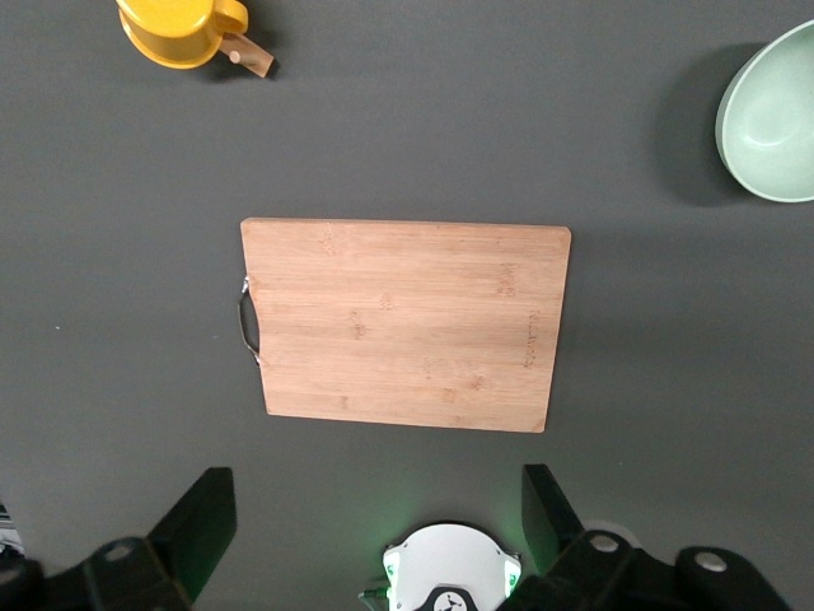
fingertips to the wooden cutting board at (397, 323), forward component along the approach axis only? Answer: 36.7 cm
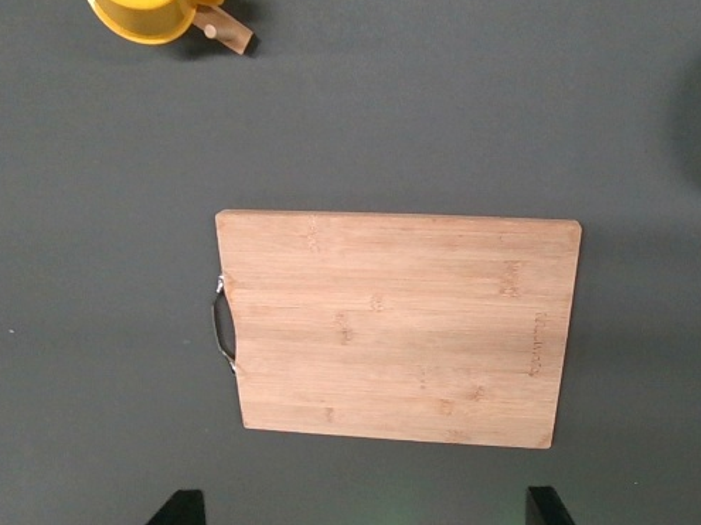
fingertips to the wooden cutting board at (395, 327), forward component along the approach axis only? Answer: 37.0 cm
